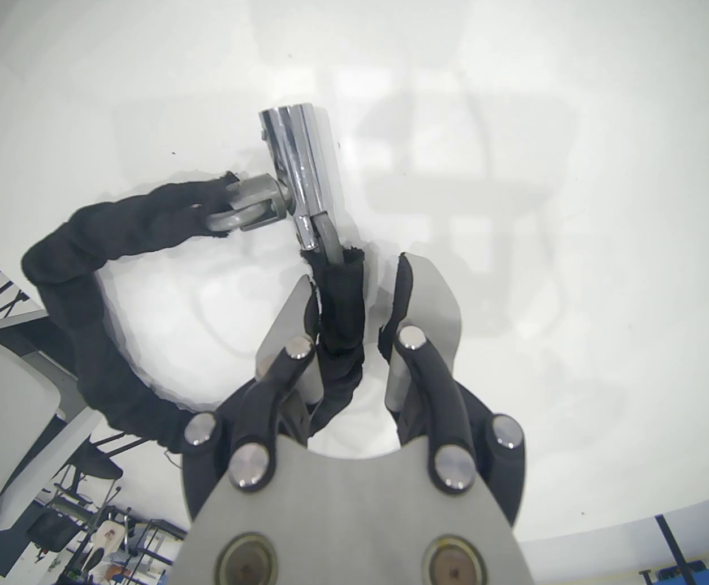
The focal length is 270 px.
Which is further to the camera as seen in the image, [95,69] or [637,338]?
[637,338]

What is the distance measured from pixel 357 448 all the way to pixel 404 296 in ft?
0.542

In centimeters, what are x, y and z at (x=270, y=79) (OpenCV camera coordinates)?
(-2.9, -7.3, 8.7)

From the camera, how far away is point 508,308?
0.410 feet

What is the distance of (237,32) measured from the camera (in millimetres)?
80

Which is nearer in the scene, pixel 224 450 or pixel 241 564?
pixel 241 564

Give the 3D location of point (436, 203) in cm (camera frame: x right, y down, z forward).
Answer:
(3.2, -3.5, 10.3)

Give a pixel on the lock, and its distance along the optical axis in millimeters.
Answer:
(301, 165), 88 millimeters

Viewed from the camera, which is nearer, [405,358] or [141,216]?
[405,358]

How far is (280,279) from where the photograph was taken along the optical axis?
0.133 metres

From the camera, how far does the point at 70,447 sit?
356mm

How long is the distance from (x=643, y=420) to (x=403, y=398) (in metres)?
0.186

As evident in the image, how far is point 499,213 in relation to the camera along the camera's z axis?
0.333 feet

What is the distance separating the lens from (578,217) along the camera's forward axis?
0.098 metres

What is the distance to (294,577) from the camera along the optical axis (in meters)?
0.045

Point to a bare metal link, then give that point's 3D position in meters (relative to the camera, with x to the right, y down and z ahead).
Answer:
(250, 201), at (-0.036, -0.031, 0.091)

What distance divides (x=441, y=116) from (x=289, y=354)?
0.301 feet

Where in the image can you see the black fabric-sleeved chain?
(81,313)

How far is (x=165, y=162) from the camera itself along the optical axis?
0.108 metres

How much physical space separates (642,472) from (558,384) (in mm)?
143
